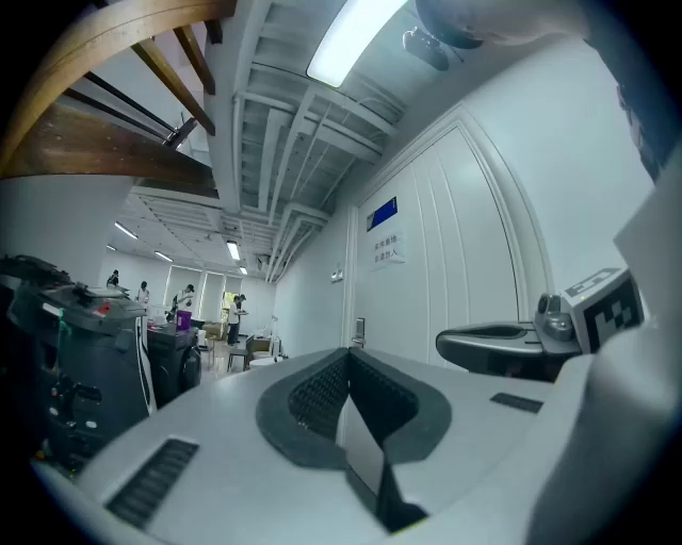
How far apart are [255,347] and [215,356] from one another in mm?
1133

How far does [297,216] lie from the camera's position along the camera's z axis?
1.815 m

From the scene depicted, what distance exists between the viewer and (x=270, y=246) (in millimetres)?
3349

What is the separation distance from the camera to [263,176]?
1261 mm

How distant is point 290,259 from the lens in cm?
338.0

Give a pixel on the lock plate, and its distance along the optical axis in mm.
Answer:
(358, 330), 950 mm

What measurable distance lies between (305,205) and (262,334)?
11.812 ft

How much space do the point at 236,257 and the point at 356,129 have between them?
11.492 ft

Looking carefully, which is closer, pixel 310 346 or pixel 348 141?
pixel 348 141

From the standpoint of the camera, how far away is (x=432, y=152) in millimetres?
654

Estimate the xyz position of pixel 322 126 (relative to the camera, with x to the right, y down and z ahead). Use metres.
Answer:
(-0.147, -0.952, 0.841)

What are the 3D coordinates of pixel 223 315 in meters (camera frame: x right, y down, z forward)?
(-3.303, 1.230, 3.687)

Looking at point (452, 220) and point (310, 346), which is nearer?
point (452, 220)

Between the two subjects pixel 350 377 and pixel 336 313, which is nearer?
pixel 350 377

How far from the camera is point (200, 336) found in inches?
96.25

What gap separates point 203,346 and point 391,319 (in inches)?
143.70

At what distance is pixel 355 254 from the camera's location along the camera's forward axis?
3.851ft

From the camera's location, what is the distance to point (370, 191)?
1.109 metres
